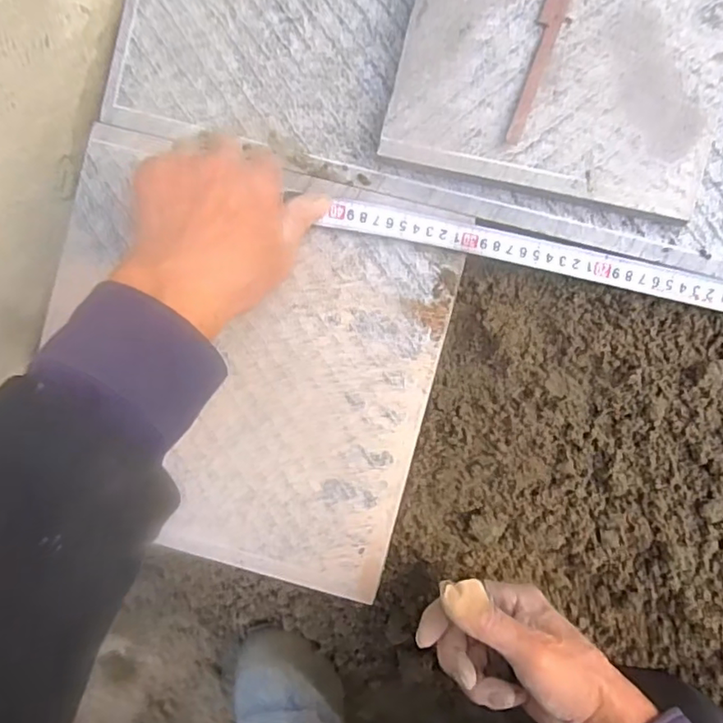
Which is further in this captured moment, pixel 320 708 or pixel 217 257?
pixel 320 708

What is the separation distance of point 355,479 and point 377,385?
0.238 ft

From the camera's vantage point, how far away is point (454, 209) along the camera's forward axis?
43.6 centimetres

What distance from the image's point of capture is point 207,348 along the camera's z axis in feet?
1.093

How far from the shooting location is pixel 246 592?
19.10 inches

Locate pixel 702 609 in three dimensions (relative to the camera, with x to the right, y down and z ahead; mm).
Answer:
(259, 188, 394)

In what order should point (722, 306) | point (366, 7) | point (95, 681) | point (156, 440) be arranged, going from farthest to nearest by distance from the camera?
point (95, 681) > point (366, 7) > point (722, 306) > point (156, 440)

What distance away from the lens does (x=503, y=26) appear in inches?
16.45

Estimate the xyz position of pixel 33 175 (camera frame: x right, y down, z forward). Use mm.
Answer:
(-223, -125, 449)

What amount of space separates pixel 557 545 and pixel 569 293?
192 mm

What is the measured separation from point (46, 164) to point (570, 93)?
373 millimetres

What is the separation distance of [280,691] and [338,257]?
37.3 cm

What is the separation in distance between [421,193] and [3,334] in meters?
0.321

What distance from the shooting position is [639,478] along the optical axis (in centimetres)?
41.1

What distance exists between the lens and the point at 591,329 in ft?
1.379

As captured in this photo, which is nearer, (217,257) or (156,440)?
(156,440)

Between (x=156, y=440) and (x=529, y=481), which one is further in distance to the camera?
(x=529, y=481)

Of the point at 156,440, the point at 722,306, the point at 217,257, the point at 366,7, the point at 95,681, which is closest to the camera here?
the point at 156,440

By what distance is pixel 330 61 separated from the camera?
45.8 centimetres

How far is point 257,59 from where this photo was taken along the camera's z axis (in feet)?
1.539

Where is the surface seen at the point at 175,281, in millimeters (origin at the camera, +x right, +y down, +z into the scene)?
(-99, -41, 339)

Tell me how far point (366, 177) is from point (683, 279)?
0.246 metres

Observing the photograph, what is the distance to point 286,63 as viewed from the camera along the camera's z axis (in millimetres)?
465
